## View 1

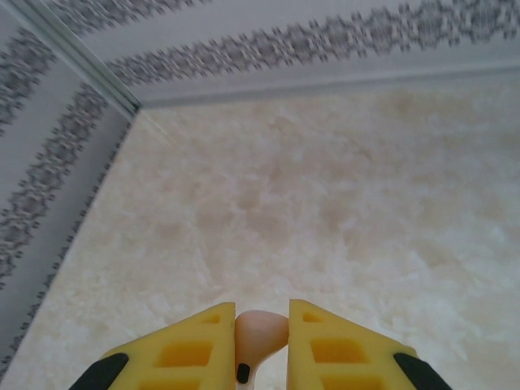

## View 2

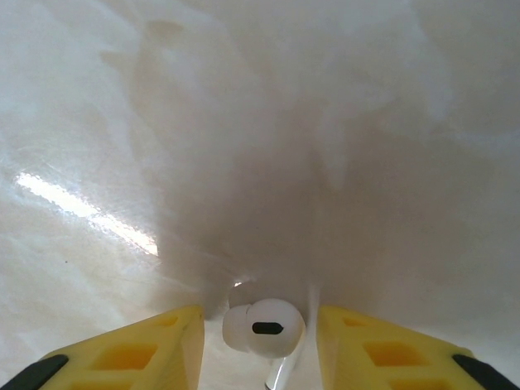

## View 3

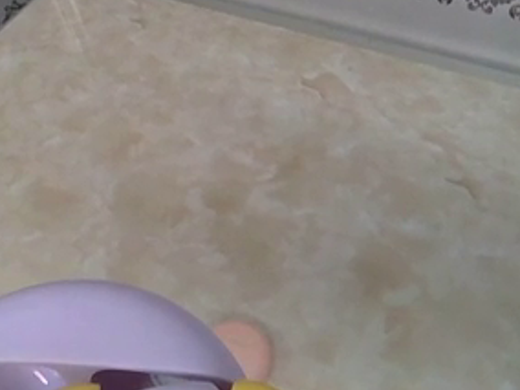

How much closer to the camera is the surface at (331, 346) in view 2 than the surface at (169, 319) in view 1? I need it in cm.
37.1 cm
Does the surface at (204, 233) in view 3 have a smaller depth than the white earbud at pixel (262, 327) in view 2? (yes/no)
no
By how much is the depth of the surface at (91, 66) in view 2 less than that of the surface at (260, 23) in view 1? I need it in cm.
40.7 cm
